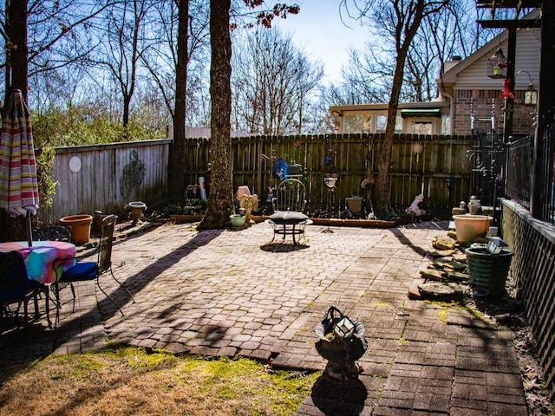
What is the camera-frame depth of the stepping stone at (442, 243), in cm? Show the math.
Edges: (431, 243), (456, 243)
Physical size across the view ≈ 35.4 cm
Apparent size = 456 - 431 = 25 px
Focal length ≈ 500 px
Distance = focal length * physical size / apparent size = 500 * 35.4 / 25 = 708.0 cm
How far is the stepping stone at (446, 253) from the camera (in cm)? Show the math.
Edges: (431, 253), (457, 252)
Physical size across the view ≈ 35.2 cm
Apparent size = sqrt((457 - 431)^2 + (253 - 252)^2) = 26 px
Distance = focal length * physical size / apparent size = 500 * 35.2 / 26 = 676.9 cm
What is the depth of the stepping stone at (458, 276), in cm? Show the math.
Edges: (445, 274), (468, 278)
Physical size across the view ≈ 26.6 cm
Apparent size = sqrt((468 - 445)^2 + (278 - 274)^2) = 23 px
Distance = focal length * physical size / apparent size = 500 * 26.6 / 23 = 578.3 cm
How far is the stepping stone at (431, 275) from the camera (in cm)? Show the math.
Edges: (419, 272), (442, 275)
Physical size across the view ≈ 26.2 cm
Apparent size = sqrt((442 - 419)^2 + (275 - 272)^2) = 23 px
Distance = focal length * physical size / apparent size = 500 * 26.2 / 23 = 569.6 cm
